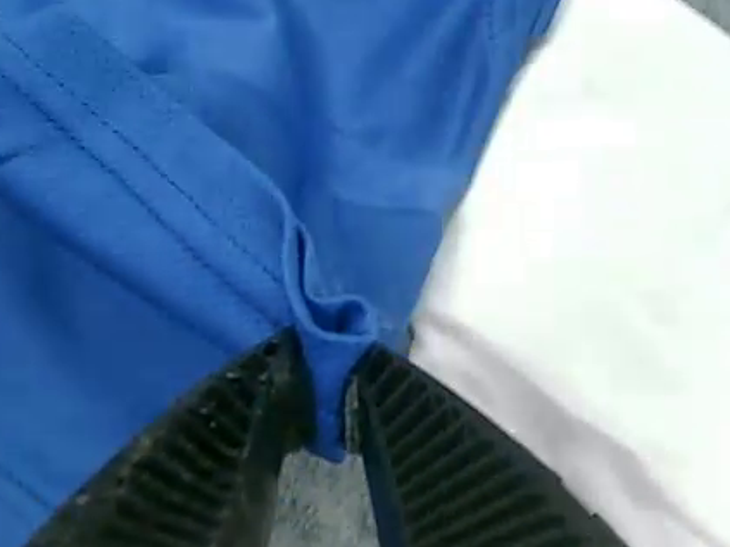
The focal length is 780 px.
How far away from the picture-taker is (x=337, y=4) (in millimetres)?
198

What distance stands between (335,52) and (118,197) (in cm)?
6.9

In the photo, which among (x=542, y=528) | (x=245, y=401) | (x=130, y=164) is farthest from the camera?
(x=130, y=164)

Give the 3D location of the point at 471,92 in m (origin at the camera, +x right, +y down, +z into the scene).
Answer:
(0.028, -0.047, 0.200)

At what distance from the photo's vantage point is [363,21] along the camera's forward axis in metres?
0.197

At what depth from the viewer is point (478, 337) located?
212mm

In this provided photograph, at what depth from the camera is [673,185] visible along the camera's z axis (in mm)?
242

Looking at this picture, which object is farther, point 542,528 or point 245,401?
point 245,401

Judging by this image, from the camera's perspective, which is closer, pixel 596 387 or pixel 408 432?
pixel 408 432

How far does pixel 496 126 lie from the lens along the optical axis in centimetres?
22.4

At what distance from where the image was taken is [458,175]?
0.198 m

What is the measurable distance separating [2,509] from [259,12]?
0.439ft

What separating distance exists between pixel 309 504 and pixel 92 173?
0.116 metres

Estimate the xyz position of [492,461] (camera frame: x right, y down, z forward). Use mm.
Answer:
(17, 24, 102)

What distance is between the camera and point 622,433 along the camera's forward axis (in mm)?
227

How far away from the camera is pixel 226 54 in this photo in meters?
0.190

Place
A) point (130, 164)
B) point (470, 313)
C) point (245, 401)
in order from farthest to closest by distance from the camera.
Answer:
point (470, 313), point (130, 164), point (245, 401)

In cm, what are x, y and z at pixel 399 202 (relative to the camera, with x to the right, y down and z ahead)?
(0.8, -1.7, 18.7)

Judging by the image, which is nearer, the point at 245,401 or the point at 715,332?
the point at 245,401

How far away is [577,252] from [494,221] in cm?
3.0

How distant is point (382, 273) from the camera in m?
0.184

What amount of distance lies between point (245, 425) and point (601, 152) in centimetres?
16.2
